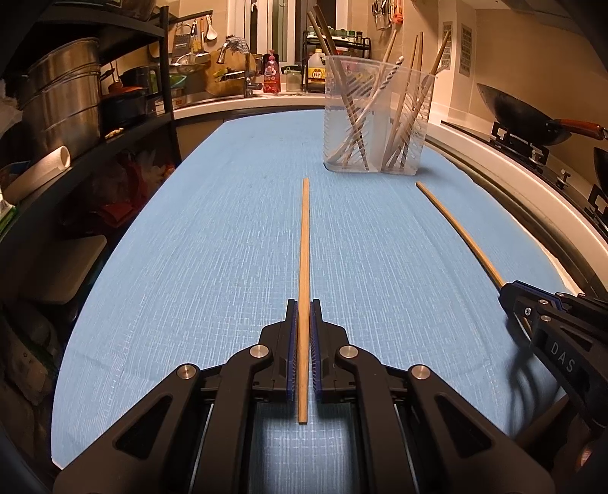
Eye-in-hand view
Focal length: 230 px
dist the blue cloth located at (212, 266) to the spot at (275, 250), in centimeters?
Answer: I'd say 5 cm.
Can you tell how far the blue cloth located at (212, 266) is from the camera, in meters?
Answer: I'd say 0.16 m.
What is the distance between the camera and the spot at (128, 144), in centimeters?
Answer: Close to 46 cm.
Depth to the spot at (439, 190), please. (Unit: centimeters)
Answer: About 27 cm.
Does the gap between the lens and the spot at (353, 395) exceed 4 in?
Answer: No
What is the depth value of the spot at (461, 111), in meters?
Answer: The camera is 0.83 m from the spot at (461, 111).
